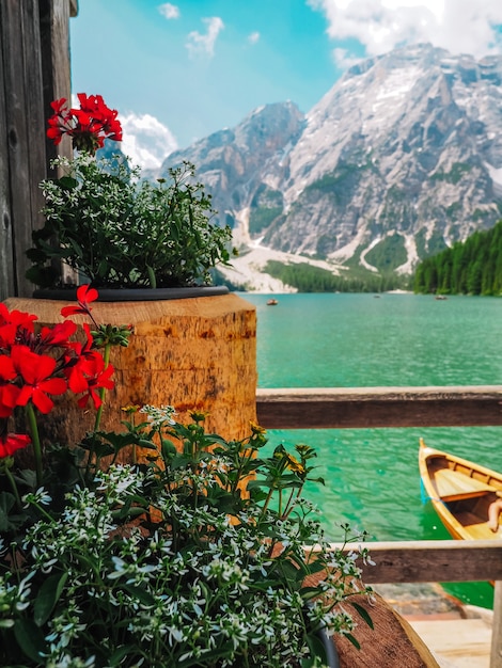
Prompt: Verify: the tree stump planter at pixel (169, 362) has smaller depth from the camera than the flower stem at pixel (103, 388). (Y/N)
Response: N

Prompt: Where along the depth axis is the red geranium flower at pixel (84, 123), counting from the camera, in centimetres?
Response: 102.4 centimetres

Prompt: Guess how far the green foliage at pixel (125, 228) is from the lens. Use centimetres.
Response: 95.7 centimetres

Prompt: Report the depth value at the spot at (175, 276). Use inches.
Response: 41.4 inches

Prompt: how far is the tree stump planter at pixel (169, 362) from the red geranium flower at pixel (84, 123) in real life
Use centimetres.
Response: 44.9 centimetres

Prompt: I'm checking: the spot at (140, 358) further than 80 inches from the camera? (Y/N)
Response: N

